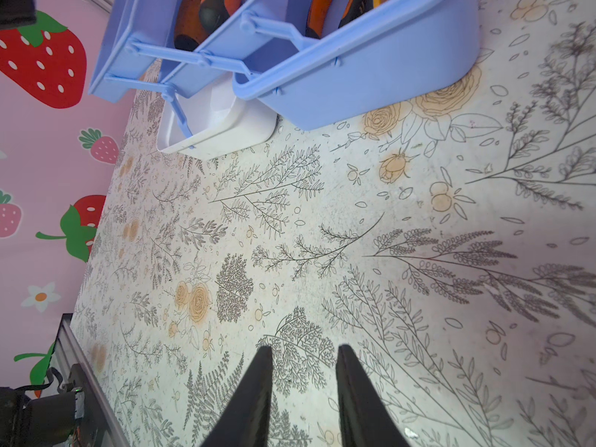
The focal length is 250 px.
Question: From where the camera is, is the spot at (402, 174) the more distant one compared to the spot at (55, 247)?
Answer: no

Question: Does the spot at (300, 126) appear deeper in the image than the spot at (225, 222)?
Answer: no

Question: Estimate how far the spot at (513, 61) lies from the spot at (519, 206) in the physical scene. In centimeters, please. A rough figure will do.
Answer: 8

